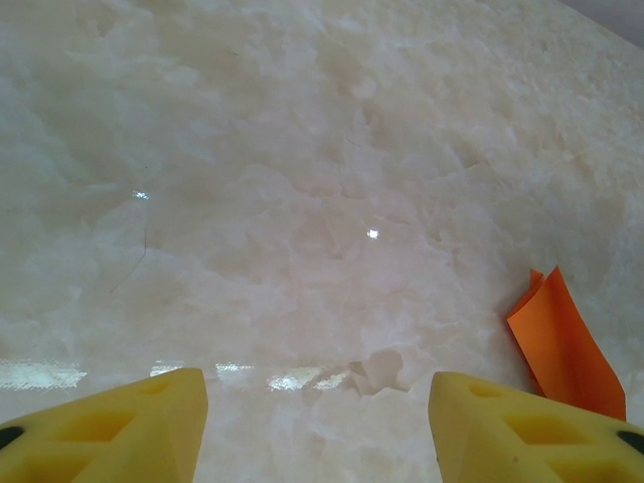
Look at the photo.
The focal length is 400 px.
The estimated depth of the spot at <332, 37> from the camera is 11.8 inches.
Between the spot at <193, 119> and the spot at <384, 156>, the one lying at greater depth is the spot at <384, 156>.
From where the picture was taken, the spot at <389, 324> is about 10.3 inches away.
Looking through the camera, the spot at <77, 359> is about 7.3 inches away.
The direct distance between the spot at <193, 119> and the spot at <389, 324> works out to 7.0 inches.
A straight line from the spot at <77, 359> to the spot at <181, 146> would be 4.9 inches long.
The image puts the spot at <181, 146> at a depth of 9.0 inches.
